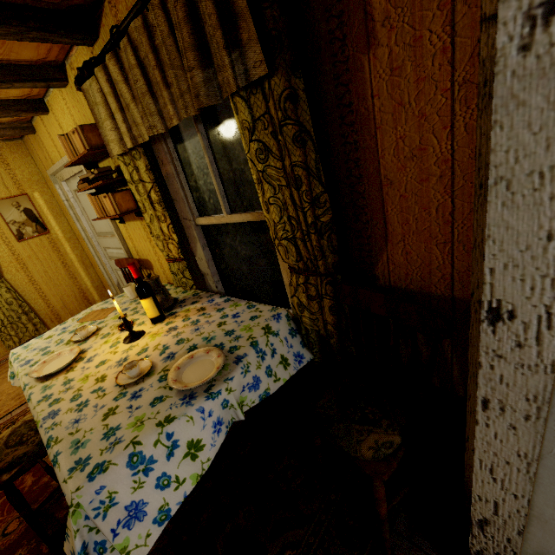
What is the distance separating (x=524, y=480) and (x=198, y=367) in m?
1.28

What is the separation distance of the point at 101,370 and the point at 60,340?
876 millimetres

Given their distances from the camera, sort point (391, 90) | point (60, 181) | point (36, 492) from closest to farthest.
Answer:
point (391, 90), point (36, 492), point (60, 181)

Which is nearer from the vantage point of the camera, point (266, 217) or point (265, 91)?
point (265, 91)

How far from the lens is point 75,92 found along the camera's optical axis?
250cm

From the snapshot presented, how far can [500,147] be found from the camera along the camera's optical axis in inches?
18.4

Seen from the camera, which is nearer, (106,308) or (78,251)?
(106,308)

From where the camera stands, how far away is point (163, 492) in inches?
44.3

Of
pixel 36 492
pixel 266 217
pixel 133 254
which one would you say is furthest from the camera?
pixel 133 254

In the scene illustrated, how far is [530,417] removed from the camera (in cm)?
65

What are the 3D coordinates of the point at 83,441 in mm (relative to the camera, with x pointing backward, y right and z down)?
(-1192, -833, 706)

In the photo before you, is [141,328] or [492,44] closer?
[492,44]

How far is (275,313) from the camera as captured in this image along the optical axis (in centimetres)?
177

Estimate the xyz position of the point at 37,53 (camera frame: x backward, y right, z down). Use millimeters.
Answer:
(-2168, -1873, -1751)

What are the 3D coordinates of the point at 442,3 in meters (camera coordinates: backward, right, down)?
(-0.85, 0.50, -0.83)

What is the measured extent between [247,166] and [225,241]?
2.21 feet

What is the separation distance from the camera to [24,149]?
4.18 metres

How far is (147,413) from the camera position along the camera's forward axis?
1.25m

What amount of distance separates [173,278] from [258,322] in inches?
51.0

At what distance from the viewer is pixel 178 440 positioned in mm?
1176

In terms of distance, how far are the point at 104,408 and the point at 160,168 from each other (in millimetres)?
1682

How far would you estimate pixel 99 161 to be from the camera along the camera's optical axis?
9.36 ft

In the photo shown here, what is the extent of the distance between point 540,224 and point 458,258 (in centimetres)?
73
